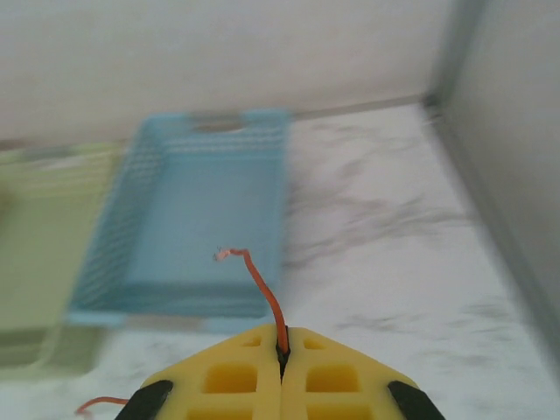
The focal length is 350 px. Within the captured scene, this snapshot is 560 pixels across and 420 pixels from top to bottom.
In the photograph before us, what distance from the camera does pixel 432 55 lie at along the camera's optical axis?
1.777 feet

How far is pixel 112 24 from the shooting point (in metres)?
0.45

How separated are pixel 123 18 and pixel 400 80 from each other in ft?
1.40

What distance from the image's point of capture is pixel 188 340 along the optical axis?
38.5 centimetres

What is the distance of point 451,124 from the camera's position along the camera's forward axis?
551 mm

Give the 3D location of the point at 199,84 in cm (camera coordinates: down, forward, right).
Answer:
(-20.0, 53.8, -12.7)

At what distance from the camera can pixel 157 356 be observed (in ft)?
1.24

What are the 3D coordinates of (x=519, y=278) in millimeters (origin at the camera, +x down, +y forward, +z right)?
(76, 392, 274)

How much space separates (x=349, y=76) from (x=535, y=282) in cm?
38.8

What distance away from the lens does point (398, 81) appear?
0.58m

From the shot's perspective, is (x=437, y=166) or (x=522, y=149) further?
(x=437, y=166)

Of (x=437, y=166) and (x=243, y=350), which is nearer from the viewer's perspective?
(x=243, y=350)

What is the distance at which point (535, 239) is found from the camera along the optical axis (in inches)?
16.44

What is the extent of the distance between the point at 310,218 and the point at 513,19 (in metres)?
0.35

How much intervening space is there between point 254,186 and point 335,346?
42.6 cm

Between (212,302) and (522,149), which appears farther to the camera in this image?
(522,149)

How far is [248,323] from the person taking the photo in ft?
1.01
